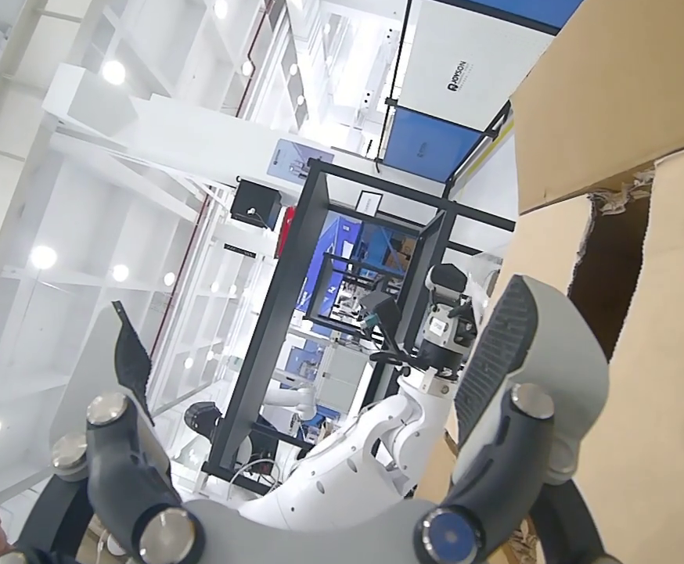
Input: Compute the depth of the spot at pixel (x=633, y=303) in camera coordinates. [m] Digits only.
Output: 0.196
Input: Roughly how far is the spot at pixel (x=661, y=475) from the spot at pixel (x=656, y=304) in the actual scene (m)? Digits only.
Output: 0.075
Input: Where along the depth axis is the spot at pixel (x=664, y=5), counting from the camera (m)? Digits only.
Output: 0.176
